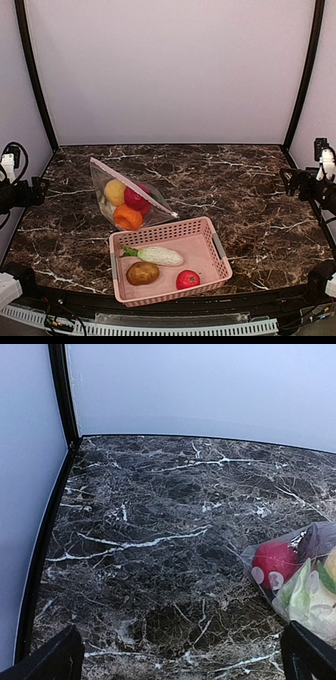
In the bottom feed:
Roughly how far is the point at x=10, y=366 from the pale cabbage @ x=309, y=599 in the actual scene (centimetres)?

About 53.7 cm.

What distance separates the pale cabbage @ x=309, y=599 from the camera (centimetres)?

About 22.7 cm.

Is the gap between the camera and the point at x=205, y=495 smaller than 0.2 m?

No.

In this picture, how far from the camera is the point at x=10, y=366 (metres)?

About 0.281 m.

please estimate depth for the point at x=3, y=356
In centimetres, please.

About 25.6 cm.

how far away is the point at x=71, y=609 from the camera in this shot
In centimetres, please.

About 31.5 cm.

